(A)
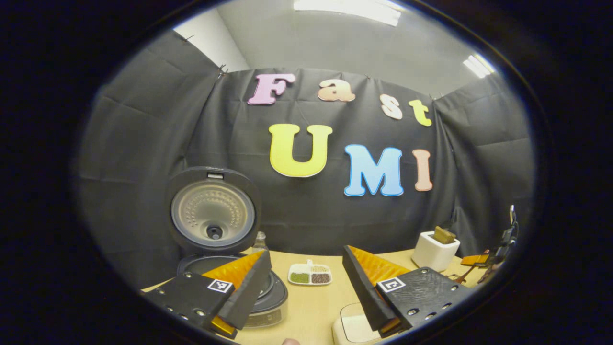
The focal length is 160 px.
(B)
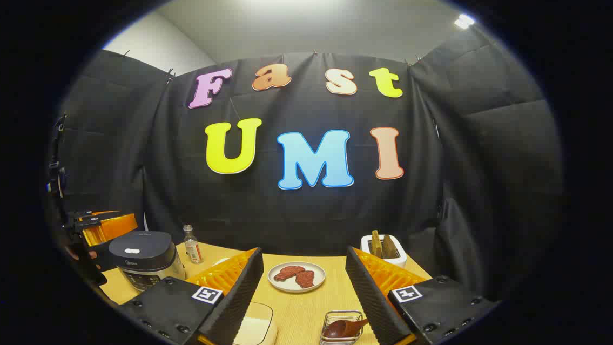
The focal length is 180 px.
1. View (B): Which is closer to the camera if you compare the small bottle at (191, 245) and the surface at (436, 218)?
small bottle at (191, 245)
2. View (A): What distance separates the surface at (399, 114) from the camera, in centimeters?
84.6
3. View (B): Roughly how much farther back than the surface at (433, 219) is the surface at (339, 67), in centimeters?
17.8
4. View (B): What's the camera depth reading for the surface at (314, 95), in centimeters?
85.4
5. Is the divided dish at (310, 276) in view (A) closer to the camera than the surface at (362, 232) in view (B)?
Yes.
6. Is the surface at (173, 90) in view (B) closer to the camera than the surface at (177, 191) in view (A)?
No.
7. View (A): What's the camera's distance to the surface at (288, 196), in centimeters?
79.2
